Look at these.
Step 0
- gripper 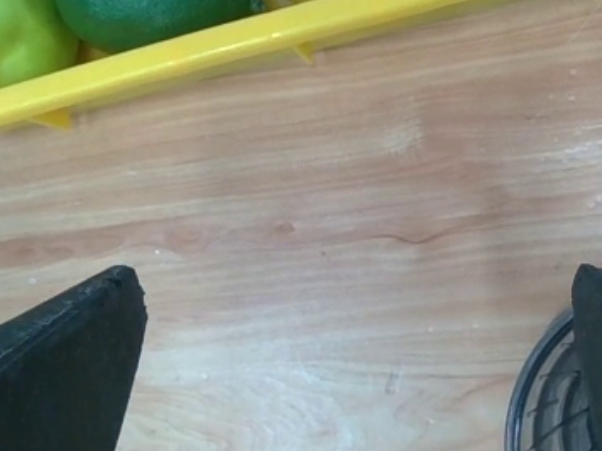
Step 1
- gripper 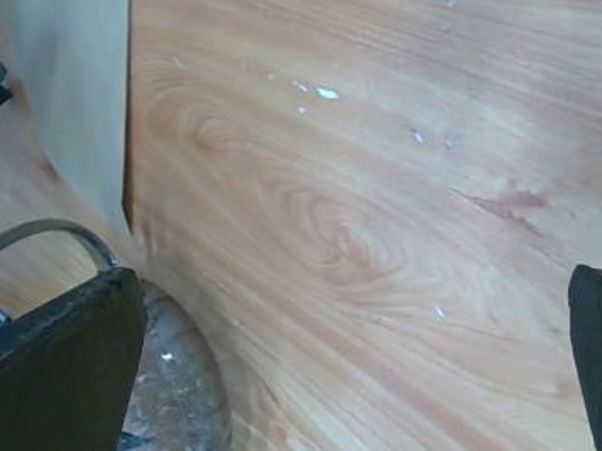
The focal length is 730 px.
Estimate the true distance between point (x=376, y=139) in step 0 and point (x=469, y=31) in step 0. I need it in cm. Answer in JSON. {"answer_cm": 6.2}
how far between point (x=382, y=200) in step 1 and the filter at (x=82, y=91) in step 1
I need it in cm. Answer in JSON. {"answer_cm": 17.9}
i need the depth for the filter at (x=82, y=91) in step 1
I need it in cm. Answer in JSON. {"answer_cm": 34.3}
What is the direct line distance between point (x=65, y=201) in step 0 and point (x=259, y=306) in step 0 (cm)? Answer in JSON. {"answer_cm": 11.3}
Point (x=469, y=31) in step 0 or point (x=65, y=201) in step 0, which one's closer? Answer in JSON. {"answer": "point (x=469, y=31) in step 0"}
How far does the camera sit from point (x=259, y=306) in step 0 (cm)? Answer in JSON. {"answer_cm": 33.2}
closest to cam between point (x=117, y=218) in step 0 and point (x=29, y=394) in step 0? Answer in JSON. {"answer": "point (x=29, y=394) in step 0"}
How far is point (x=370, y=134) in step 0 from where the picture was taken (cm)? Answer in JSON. {"answer_cm": 32.0}
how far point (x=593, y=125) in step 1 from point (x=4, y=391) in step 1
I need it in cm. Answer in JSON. {"answer_cm": 14.4}
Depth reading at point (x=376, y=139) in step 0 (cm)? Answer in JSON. {"answer_cm": 32.0}
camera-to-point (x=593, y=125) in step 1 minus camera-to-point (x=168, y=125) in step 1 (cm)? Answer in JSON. {"answer_cm": -12.6}
